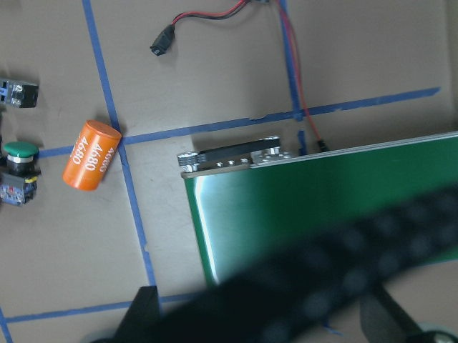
- To correct an aim that landed on the domed green cap at pixel [18, 149] when the smooth orange cylinder at pixel [94, 149] was the target, which way in the image should it move, left or right?
- right
- Camera's view: is leftward or rightward the way to push the domed green cap at pixel [18, 149] so it ends up touching the smooth orange cylinder at pixel [94, 149]?
- rightward
